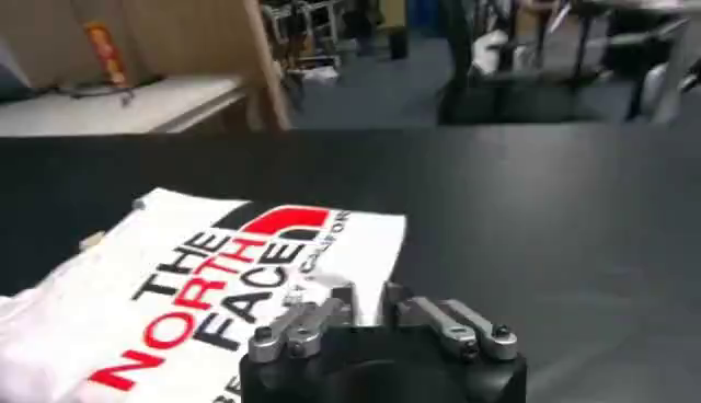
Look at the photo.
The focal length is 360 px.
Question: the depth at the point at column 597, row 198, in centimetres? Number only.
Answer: 29.0

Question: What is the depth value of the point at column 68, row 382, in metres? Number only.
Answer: 0.232

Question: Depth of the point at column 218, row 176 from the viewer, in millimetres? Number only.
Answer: 496

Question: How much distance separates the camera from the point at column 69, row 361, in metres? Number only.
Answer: 0.246

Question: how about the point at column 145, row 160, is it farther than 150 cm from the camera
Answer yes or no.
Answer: No

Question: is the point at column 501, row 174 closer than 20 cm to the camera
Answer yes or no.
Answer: No

